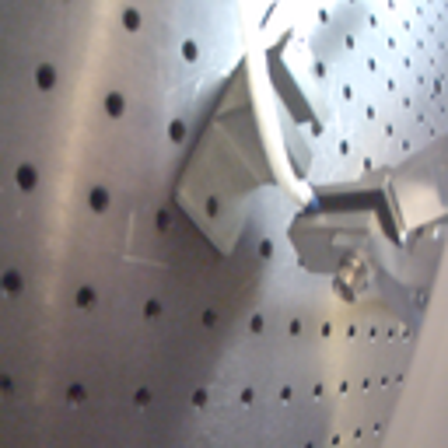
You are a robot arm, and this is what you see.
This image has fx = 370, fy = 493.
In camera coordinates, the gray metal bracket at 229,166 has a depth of 13.6 cm.
